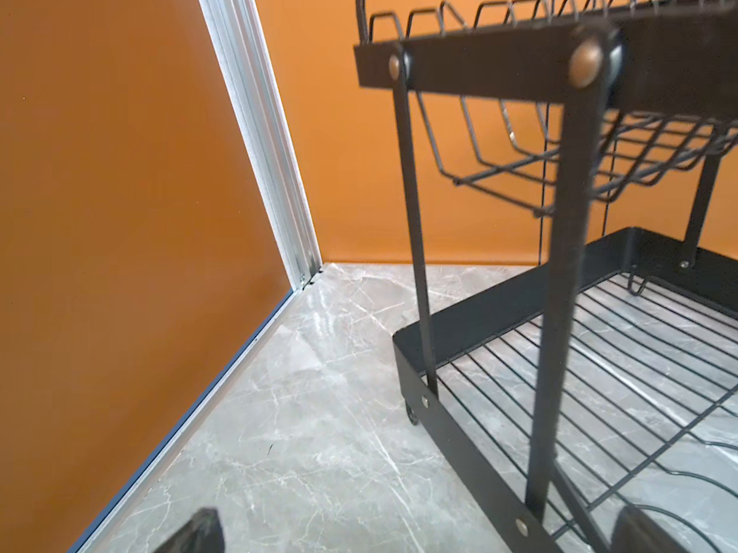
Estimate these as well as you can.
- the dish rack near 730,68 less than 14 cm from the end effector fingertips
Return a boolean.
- true
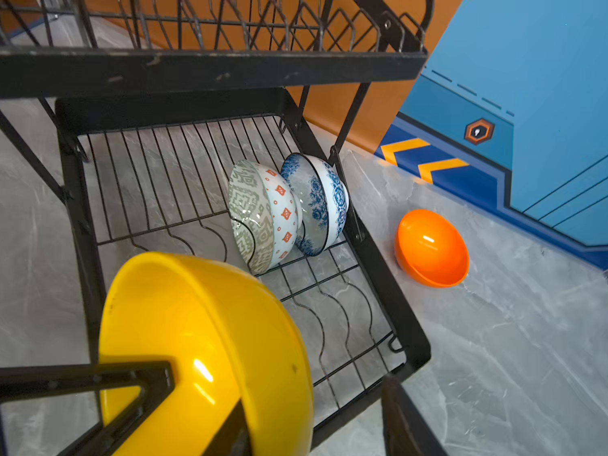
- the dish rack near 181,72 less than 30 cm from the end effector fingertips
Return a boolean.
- true
